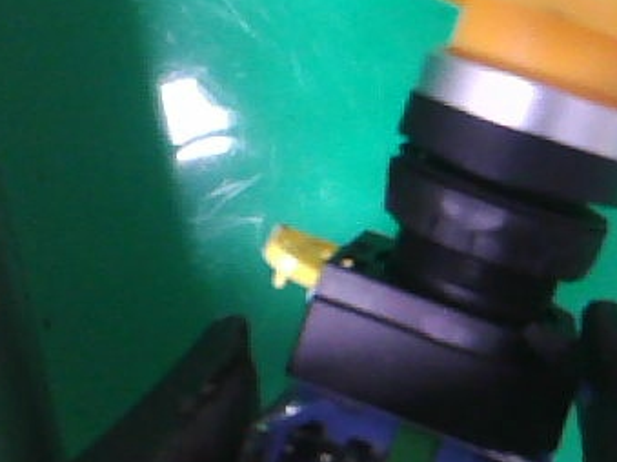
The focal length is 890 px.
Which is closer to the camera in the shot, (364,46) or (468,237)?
(468,237)

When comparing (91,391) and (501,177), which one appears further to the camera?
(91,391)

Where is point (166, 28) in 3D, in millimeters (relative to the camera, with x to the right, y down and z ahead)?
(-24, -35, 154)

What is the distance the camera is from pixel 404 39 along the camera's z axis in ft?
0.506

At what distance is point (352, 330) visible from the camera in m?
0.101

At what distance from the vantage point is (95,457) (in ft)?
0.283

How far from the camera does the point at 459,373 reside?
98 millimetres

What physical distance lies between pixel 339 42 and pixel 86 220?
0.172ft

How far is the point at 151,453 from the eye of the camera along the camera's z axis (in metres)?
0.085

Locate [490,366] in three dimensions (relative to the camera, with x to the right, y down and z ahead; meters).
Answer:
(0.020, 0.015, 0.097)

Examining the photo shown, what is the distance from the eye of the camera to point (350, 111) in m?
0.156

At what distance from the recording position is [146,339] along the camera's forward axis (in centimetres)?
16.0

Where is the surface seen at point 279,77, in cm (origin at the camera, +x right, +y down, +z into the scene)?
(-0.5, -2.7, 15.5)

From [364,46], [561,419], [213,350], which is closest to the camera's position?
[561,419]

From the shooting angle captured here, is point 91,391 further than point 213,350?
Yes

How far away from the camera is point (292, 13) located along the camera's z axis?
0.154 metres

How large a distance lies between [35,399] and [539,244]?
6.3 centimetres

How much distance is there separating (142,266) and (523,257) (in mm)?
81

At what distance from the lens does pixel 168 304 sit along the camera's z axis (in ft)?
0.524

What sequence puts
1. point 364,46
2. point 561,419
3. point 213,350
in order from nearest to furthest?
point 561,419 → point 213,350 → point 364,46

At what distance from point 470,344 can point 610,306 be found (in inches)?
0.96

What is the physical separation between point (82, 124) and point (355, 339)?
0.249 ft
